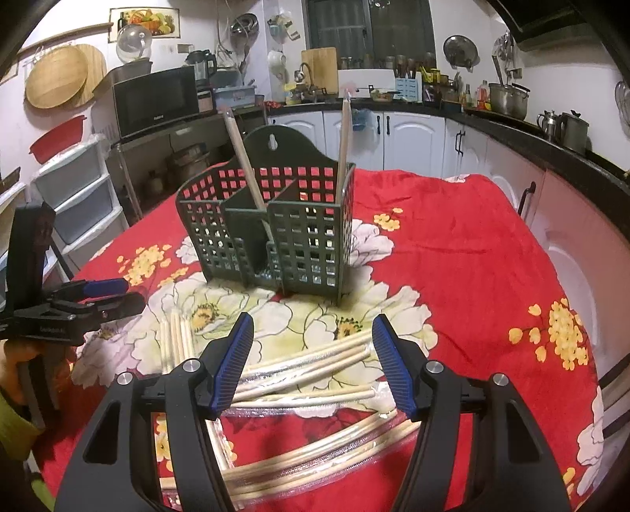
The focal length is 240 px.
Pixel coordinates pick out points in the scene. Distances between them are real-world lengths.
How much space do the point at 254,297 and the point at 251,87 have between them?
5.600 feet

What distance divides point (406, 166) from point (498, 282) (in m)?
1.468

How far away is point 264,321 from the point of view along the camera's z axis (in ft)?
0.716

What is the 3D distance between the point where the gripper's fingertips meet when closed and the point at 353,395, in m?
0.078

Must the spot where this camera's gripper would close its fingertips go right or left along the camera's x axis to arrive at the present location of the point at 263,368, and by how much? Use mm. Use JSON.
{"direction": "left", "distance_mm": 41}

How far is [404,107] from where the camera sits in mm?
1227

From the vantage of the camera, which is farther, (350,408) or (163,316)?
(163,316)

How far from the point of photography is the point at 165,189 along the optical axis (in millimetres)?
1124

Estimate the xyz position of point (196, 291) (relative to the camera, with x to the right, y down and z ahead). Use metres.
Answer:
(-0.136, 0.039, 0.258)

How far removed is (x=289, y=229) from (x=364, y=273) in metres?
0.103

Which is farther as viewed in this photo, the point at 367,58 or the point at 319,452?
the point at 367,58

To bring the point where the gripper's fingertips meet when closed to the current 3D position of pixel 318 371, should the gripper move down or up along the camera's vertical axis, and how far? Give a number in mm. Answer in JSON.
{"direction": "down", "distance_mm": 52}

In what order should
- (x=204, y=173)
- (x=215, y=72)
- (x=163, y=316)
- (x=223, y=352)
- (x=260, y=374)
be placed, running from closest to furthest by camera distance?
(x=223, y=352), (x=260, y=374), (x=163, y=316), (x=204, y=173), (x=215, y=72)

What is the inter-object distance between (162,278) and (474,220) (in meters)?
0.476

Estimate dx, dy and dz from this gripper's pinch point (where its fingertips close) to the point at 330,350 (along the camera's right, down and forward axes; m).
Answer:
(0.013, 0.040, 0.062)

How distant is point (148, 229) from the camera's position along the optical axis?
41.8 centimetres

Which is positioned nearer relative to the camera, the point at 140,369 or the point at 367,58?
the point at 140,369

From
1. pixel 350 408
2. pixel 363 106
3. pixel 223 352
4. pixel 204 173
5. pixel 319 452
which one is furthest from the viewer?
pixel 363 106

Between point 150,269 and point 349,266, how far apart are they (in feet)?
0.960

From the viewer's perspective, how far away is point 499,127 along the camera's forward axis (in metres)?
0.422

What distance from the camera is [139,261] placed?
32.9 cm

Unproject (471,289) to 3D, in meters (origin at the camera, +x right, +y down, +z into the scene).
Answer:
(0.169, 0.033, 0.217)

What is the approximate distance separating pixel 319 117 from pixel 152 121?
109.1 centimetres

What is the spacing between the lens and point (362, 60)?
5.018ft

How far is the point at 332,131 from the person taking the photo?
148.5 cm

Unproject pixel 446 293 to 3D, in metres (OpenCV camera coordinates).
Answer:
(0.137, 0.036, 0.219)

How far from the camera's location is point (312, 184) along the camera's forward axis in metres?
0.248
